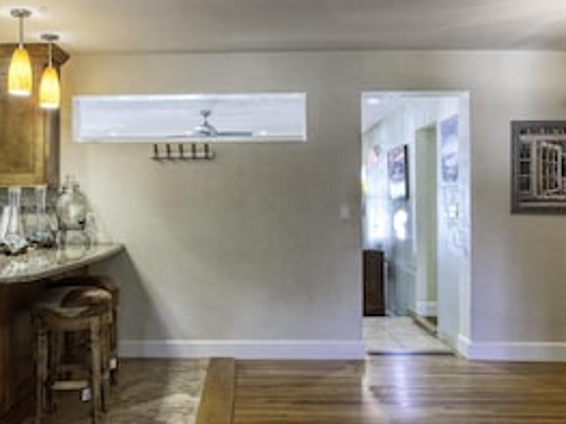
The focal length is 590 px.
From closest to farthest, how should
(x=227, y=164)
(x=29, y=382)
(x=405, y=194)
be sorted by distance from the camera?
(x=29, y=382)
(x=227, y=164)
(x=405, y=194)

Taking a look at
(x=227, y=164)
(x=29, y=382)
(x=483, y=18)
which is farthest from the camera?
(x=227, y=164)

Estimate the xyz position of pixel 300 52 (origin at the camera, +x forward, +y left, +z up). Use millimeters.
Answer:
(4747, -110, 1276)

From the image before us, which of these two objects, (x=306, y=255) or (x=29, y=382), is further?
(x=306, y=255)

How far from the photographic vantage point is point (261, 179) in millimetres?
4761

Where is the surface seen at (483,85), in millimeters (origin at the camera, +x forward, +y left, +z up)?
(4923, -1566, 1019)

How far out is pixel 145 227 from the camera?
4.68m

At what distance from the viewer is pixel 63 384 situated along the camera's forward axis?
10.2 feet

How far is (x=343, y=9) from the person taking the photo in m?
3.72

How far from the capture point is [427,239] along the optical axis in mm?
6401

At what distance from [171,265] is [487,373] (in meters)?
2.51

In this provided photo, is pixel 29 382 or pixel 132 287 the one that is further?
pixel 132 287

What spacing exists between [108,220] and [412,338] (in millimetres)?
2956

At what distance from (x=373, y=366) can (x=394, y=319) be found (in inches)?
79.5

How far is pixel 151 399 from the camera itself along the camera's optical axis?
3.66 m

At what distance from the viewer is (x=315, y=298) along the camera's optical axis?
479 cm

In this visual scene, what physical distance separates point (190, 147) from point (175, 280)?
1.09m

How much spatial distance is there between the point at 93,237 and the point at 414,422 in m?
2.74

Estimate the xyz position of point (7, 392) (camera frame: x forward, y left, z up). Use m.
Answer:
(3.05, 1.51, -0.98)

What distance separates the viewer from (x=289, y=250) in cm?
477

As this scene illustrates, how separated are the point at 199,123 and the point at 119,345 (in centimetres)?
192

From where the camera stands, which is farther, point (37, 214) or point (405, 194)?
point (405, 194)

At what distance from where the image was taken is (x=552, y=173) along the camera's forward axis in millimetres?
4964
